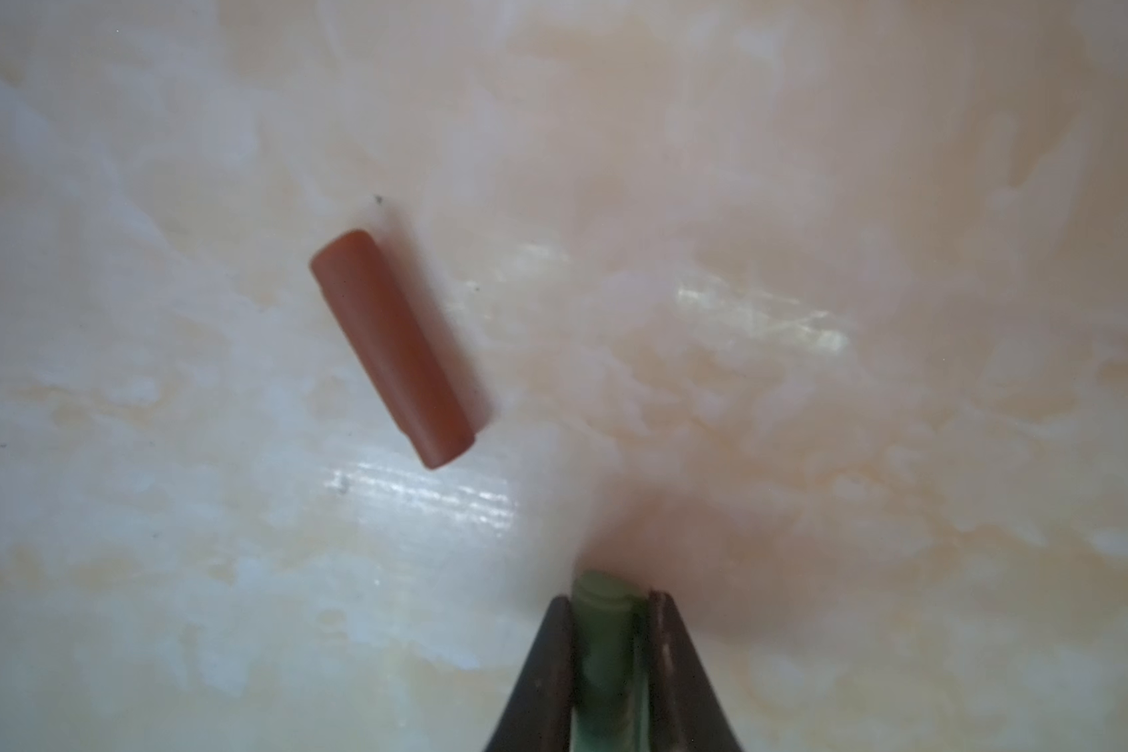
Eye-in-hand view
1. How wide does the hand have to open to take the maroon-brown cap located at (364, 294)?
about 1.3 centimeters
